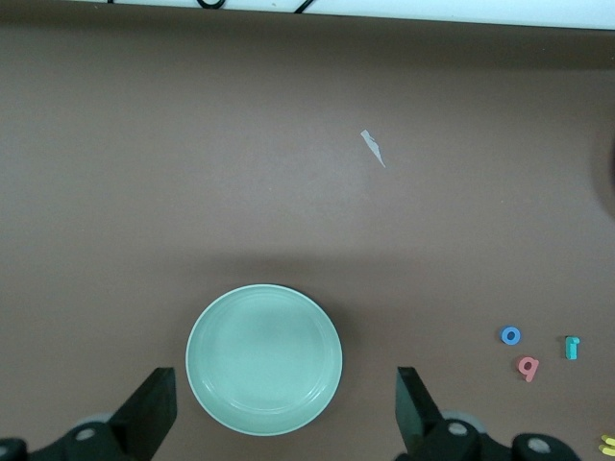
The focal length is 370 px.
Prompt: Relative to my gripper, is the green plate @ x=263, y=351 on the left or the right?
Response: left

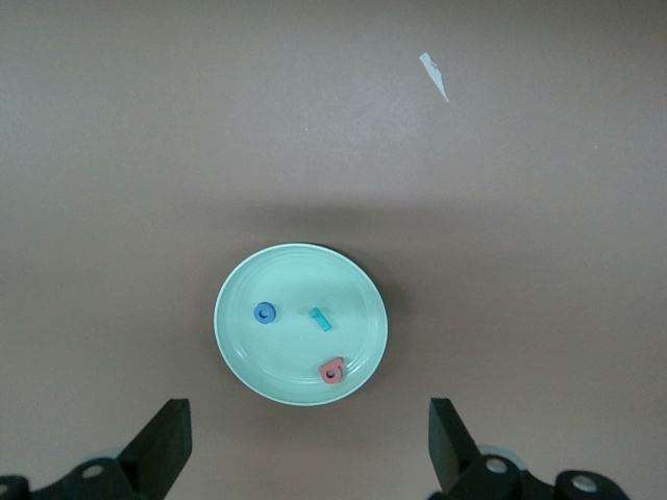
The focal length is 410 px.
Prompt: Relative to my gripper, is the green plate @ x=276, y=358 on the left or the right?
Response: left

